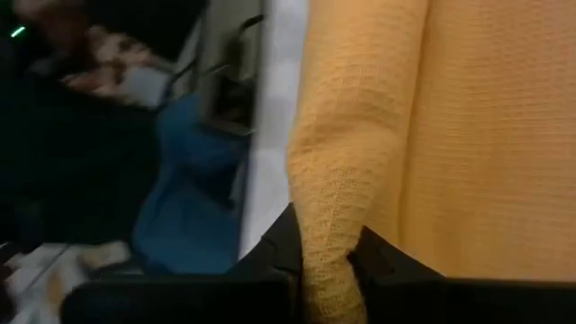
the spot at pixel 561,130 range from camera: 11.2 cm
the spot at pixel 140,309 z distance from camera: 3.6 cm
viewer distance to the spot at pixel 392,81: 9.3 cm
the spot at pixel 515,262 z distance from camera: 11.3 cm
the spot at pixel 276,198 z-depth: 20.6 cm
